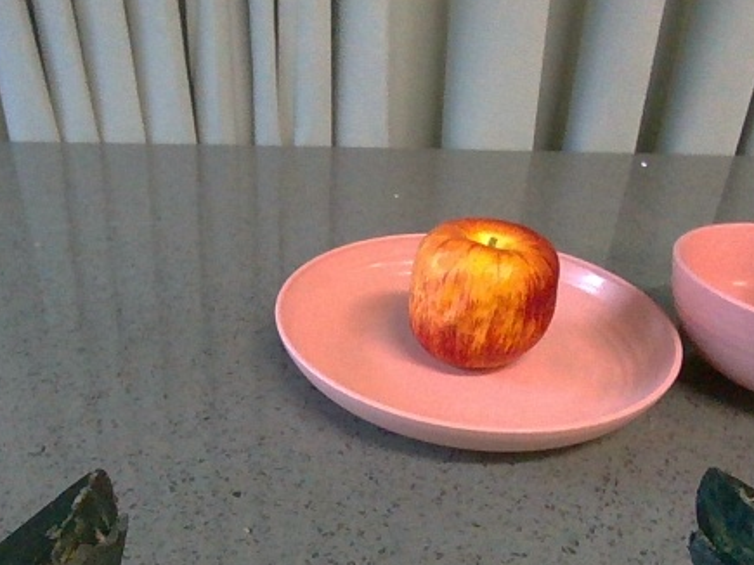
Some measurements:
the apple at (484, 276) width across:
6.4 centimetres.
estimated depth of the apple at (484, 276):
29.7 centimetres.
